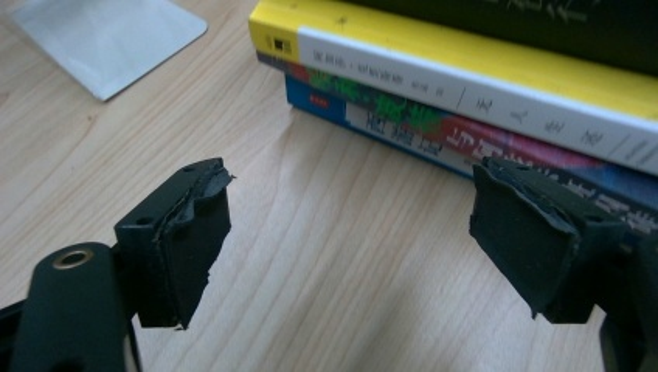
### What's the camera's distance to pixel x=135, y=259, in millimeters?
69 millimeters

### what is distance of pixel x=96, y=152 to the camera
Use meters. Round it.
0.17 meters

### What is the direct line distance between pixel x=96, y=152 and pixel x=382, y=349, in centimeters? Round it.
17 centimeters

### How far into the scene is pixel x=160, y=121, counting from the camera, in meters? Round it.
0.18 meters

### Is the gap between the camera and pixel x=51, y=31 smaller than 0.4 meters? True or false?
True

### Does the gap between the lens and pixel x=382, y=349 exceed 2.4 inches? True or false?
True

